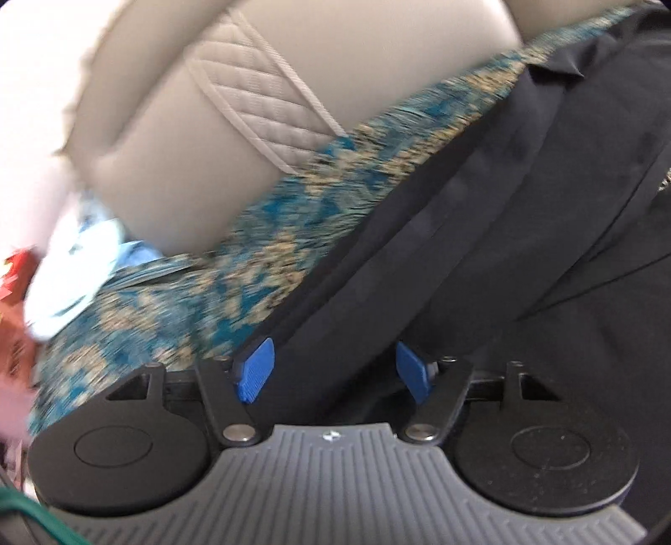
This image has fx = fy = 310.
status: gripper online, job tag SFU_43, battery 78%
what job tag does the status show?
SFU_43
How far does the camera sit from the teal paisley spread at pixel (260, 260) (m)? No need to be exact. Number only.
0.33
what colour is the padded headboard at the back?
The headboard is beige.
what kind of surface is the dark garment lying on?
a bed with a patterned cover
What's the range from the camera to the black pants at pixel (524, 234) (m)? No need to be exact. Number only.
0.13
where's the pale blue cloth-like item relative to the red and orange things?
The pale blue item is right next to the red and orange things, on their right.
